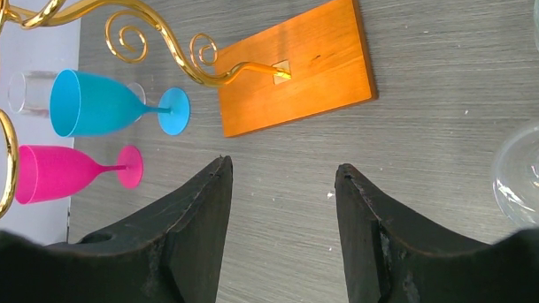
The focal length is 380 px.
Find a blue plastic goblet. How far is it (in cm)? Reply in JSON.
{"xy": [96, 105], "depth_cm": 45.9}
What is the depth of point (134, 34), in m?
0.665
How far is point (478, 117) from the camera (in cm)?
35.8
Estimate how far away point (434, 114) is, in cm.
38.0
